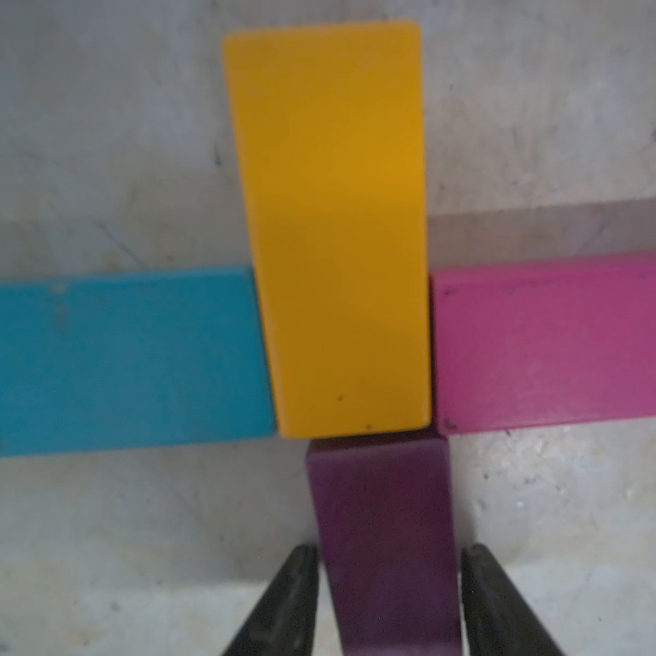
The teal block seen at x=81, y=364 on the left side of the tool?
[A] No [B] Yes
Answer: B
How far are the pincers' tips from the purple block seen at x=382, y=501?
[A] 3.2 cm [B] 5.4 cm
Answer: A
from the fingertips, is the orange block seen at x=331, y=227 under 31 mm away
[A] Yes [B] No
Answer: B
